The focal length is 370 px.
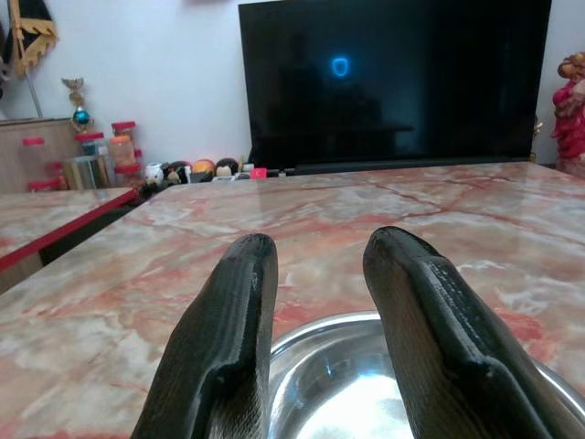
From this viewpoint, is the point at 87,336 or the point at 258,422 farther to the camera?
the point at 87,336

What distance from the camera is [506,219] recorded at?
525 mm

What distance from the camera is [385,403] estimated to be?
219 millimetres

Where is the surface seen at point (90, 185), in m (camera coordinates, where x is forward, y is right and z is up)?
(1.387, -0.771, 0.128)

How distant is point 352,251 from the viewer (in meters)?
0.464

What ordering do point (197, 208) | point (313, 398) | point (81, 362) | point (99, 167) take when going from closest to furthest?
point (313, 398), point (81, 362), point (197, 208), point (99, 167)

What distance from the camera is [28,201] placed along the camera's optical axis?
88.6cm

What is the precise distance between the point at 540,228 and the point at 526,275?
149mm

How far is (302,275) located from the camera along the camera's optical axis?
41.1 centimetres

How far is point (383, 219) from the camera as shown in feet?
1.841

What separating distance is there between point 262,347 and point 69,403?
0.270 metres

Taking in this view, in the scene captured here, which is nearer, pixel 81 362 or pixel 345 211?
pixel 81 362

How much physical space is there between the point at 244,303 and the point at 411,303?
3.2 cm

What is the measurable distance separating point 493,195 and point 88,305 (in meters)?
0.622

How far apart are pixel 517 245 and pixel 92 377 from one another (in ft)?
1.503

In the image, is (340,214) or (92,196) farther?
(92,196)

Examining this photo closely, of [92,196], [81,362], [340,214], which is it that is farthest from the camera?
[92,196]

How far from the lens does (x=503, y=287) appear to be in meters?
0.356

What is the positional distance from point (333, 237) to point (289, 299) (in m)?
0.167

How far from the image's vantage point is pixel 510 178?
735mm

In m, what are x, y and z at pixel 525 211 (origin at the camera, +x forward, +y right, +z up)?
(0.548, 0.339, 0.011)

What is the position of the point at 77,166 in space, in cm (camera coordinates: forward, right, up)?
(135.8, -80.2, 19.3)

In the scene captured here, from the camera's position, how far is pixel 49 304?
401mm
